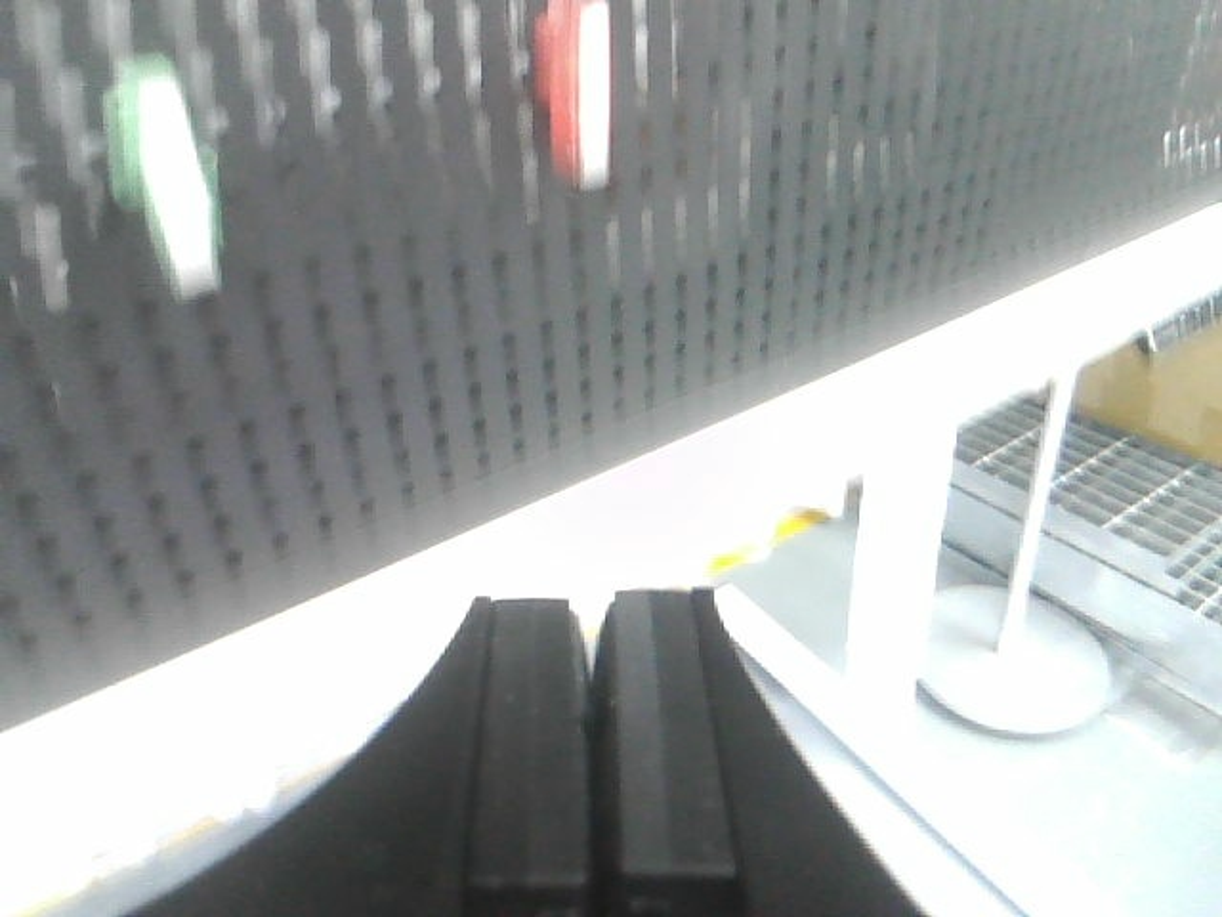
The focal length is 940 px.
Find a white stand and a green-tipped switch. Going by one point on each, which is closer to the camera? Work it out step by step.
White stand: at (1016, 667), depth ~ 134.1 cm
Green-tipped switch: at (163, 176), depth ~ 24.1 cm
Depths: 24.1 < 134.1
Answer: green-tipped switch
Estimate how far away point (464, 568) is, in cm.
36.5
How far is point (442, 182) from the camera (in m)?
0.300
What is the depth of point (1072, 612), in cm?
141.3
